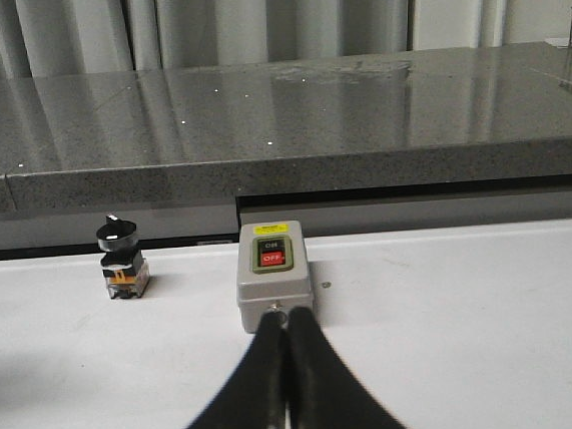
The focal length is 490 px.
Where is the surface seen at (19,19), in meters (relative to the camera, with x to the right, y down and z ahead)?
(-0.537, -0.393, 0.998)

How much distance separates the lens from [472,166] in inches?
19.75

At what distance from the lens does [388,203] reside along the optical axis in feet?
1.741

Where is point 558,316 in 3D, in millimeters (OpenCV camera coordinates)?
(216, 81, 397)

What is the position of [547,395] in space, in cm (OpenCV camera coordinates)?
(17.1, 11.8, 32.7)

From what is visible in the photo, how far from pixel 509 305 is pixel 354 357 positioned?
145 mm

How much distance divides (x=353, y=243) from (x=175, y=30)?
2.329 ft

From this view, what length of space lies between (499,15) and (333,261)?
0.790 m

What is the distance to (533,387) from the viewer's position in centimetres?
33.4

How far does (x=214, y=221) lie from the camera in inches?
20.96

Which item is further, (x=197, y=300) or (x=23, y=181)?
(x=23, y=181)

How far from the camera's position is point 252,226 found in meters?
0.461

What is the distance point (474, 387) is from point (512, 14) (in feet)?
3.091

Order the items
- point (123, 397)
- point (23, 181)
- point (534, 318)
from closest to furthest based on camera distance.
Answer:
point (123, 397) < point (534, 318) < point (23, 181)

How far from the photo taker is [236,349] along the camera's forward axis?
1.269 ft

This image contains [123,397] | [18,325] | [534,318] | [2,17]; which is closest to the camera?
[123,397]

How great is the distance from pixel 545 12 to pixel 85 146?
963 millimetres

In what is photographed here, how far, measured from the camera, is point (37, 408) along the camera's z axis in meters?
0.345

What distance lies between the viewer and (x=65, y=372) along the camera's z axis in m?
0.375

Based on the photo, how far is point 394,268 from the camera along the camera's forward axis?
474mm

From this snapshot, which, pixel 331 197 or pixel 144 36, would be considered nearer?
pixel 331 197

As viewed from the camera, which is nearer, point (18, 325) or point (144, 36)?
point (18, 325)

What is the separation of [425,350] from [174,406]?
0.185m
